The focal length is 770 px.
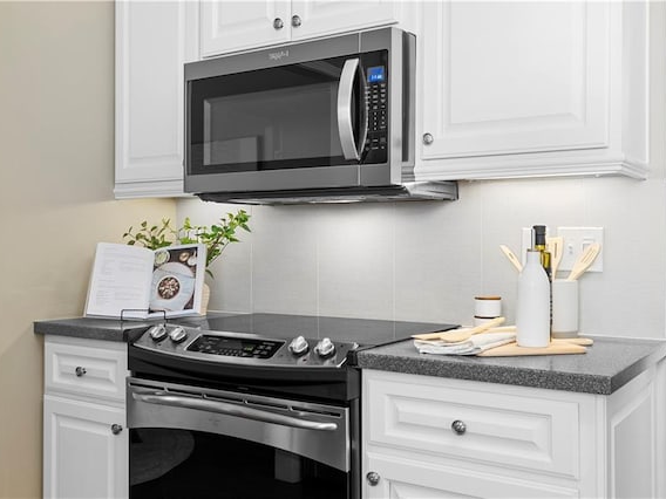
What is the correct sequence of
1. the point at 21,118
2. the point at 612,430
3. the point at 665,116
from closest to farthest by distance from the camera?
the point at 612,430, the point at 665,116, the point at 21,118

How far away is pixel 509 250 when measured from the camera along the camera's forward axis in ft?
7.18

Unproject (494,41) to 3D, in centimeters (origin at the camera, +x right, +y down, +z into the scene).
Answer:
(40, -52, 192)

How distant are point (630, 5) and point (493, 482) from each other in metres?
1.15

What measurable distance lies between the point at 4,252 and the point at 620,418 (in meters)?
1.77

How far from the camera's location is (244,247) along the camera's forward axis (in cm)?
271

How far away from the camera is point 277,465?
186 centimetres

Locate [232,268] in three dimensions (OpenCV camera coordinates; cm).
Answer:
(-36, 7, 274)

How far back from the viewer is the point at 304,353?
6.13 feet

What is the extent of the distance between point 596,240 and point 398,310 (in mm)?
633

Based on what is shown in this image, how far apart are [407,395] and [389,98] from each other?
29.8 inches

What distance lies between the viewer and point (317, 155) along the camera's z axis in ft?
6.84

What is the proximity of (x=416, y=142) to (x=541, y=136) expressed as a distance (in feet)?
1.10

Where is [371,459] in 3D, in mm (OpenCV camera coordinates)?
(87, 483, 1769)

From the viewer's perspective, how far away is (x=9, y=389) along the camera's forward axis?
2.33 metres

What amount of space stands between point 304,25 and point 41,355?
4.30ft

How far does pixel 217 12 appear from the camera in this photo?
2.37 meters

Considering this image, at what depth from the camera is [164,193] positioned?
99.4 inches

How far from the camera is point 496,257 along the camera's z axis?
2.22 metres

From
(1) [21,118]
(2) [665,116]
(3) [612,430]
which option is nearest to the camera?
(3) [612,430]

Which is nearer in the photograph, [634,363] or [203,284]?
[634,363]

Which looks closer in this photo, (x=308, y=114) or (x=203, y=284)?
(x=308, y=114)

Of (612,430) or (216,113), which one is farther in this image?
(216,113)
